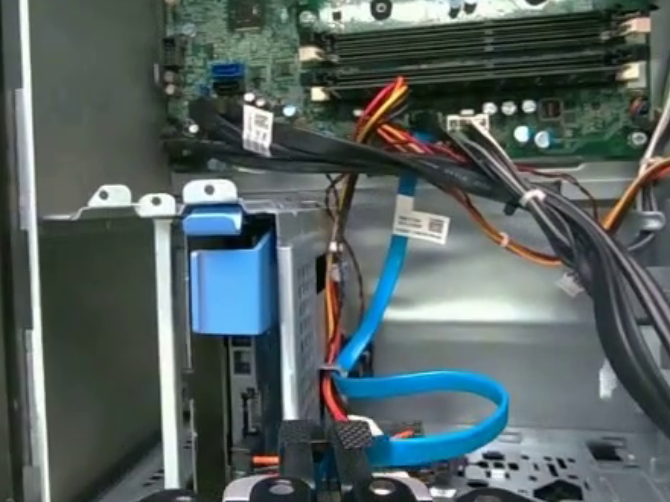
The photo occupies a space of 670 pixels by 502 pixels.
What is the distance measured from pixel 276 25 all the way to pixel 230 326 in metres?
0.19

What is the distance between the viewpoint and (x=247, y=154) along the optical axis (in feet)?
0.85

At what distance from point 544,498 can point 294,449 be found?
0.578 ft

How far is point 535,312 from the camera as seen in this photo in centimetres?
32.4

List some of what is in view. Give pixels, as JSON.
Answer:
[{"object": "looping thin light-blue cable", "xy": [439, 387]}]

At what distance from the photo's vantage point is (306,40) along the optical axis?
0.29 metres

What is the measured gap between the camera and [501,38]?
0.29m

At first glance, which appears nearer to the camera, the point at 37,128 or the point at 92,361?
the point at 37,128

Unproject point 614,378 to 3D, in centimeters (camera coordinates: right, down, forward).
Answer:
(11.5, 5.2, 26.3)

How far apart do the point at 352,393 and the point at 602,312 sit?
0.09 metres

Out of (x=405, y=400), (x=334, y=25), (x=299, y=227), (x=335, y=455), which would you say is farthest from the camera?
(x=405, y=400)

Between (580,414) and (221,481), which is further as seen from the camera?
(580,414)

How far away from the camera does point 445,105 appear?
0.30 m

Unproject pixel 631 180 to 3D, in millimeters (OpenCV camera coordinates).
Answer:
(140, -34, 297)

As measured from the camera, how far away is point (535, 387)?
329 mm

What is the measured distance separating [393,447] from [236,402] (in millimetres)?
52

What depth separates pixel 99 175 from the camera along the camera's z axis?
0.788 feet

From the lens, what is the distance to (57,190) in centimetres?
19.9
